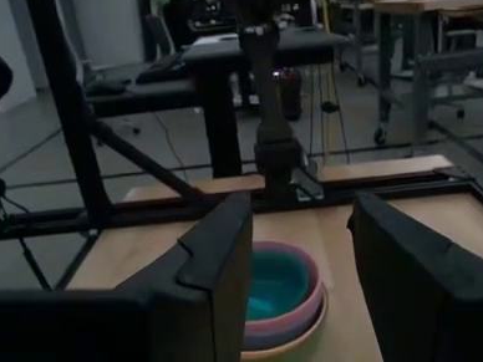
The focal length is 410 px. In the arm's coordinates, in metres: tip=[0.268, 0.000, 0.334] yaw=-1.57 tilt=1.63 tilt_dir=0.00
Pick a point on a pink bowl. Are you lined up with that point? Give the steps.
Pink bowl: at (281, 324)
Going straight down, the gripper lands: below the image
Offset right in the image ≈ -0.013 m
Offset up in the image ≈ 0.235 m
Image right, in the arm's axes = (cos(yaw), sin(yaw)) = (cos(-1.57), sin(-1.57)) = (0.001, -1.000)
Image up, in the arm's axes = (-sin(yaw), cos(yaw)) = (1.000, 0.001)
Move = offset right × image right + offset up × image up = -0.013 × (0.001, -1.000) + 0.235 × (1.000, 0.001) = (0.235, 0.013) m
Target = tip + move = (0.268, 0.000) + (0.235, 0.013) = (0.503, 0.013) m
Length of the move = √(0.235² + 0.013²) = 0.235 m
Lined up (within 0.02 m)? 0.235 ≥ 0.02, so no
